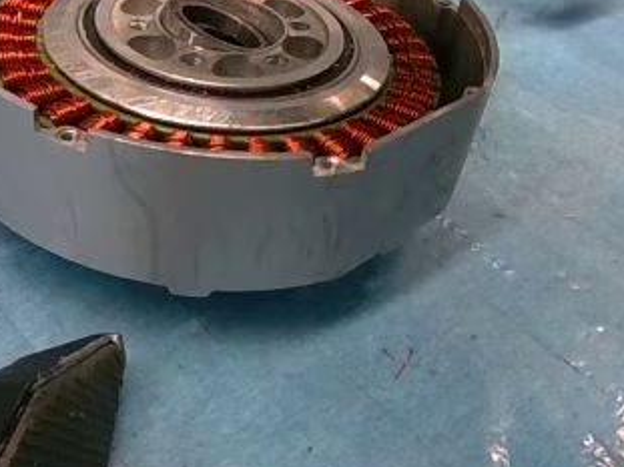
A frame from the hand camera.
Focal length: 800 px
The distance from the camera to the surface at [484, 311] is 0.139m.
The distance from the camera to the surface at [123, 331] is 0.121m.
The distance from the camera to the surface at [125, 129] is 0.114m.
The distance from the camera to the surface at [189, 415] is 0.111m.
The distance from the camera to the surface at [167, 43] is 0.129m.
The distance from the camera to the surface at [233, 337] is 0.124m.
